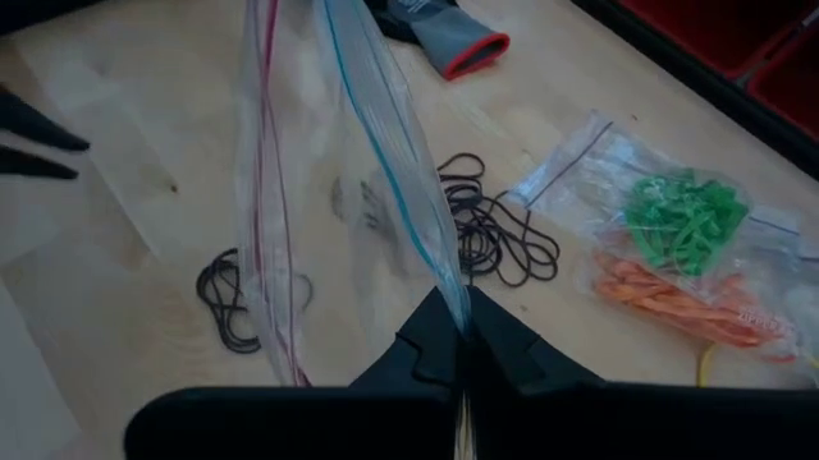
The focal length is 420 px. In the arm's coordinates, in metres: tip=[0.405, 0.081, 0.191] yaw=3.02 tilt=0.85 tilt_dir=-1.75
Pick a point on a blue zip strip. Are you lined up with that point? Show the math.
Blue zip strip: pixel (440, 284)
Going straight down, the gripper lands at: (412, 393)
Gap right in the image ≈ -0.004 m
Gap up in the image ≈ 0.002 m
Image right, in the arm's axes = (cos(yaw), sin(yaw)) = (cos(3.02), sin(3.02)) = (-0.993, 0.121)
Image up, in the arm's axes = (-sin(yaw), cos(yaw)) = (-0.121, -0.993)
Move = gap right * image right + gap up * image up = -0.004 * (-0.993, 0.121) + 0.002 * (-0.121, -0.993) = (0.004, -0.002) m
New position = tip + move = (0.405, 0.081) + (0.004, -0.002) = (0.409, 0.079) m
Length of the move = sqrt(0.004^2 + (-0.002)^2) = 0.004 m
Lined up (within 0.02 m)? 0.004 < 0.02, so yes
